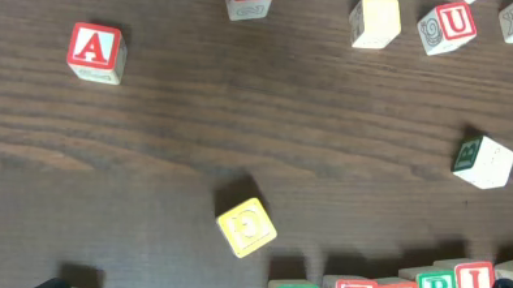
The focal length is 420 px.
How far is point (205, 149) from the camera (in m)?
0.311
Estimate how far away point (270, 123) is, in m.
0.323
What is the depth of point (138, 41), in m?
0.314
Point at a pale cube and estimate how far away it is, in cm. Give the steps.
Pixel: (486, 159)
Opposite edges: (474, 184), (495, 142)
Span in pixels = sqrt((495 - 474)^2 + (184 - 142)^2) = 47 px
True span ≈ 3.6 cm
Depth = focal length * true span / span in pixels = 420 * 3.6 / 47 = 32.2 cm
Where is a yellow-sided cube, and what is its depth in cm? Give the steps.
Pixel: (245, 226)
Opposite edges: (236, 208), (258, 248)
Span in pixels = sqrt((258 - 236)^2 + (248 - 208)^2) = 46 px
True span ≈ 3.0 cm
Depth = focal length * true span / span in pixels = 420 * 3.0 / 46 = 27.4 cm
